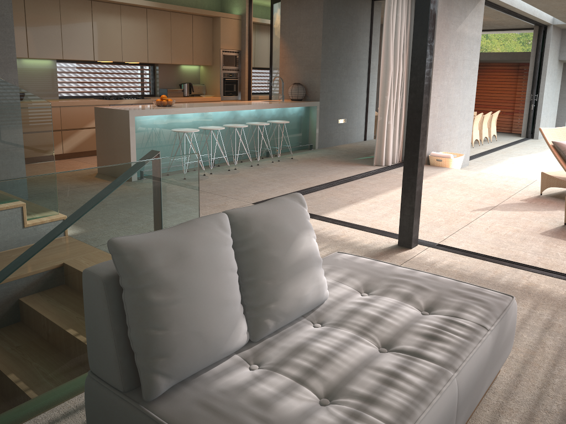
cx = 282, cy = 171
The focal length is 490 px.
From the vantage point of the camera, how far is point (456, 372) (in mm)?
1656

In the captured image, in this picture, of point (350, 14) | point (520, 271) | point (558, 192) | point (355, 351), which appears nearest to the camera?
point (355, 351)

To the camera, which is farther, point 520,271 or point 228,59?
point 228,59

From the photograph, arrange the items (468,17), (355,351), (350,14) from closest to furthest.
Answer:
1. (355,351)
2. (468,17)
3. (350,14)

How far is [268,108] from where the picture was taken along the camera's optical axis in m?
8.07

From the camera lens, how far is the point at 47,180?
6.12ft

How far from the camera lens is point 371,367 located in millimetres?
1660

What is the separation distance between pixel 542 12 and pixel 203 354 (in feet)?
45.7

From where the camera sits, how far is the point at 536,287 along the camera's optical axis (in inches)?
130

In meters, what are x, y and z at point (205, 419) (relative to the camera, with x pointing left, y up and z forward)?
(0.22, -0.71, 1.39)

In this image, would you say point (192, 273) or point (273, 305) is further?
point (273, 305)

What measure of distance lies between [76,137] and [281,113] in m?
3.40

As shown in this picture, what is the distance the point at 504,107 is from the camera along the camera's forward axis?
19081 millimetres

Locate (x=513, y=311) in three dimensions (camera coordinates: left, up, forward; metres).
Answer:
(-1.04, -0.63, 2.19)

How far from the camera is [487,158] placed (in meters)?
10.7

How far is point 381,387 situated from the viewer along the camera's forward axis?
5.08 feet

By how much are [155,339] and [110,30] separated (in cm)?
768

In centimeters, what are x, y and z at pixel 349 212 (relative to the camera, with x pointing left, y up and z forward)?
(-69, -44, 509)

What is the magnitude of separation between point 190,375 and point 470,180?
604 cm

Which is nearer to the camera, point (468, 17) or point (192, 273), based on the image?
point (192, 273)

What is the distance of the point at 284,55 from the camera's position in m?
9.56

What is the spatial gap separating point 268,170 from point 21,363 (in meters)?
5.37

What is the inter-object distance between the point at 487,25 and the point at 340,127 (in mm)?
7379
